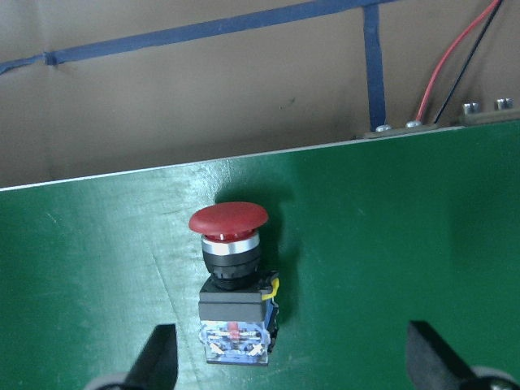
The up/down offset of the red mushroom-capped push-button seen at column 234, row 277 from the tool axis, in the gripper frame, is 13 mm up.
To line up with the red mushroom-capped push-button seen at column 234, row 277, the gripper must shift left.
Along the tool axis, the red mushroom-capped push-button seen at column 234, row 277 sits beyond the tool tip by 30 mm.
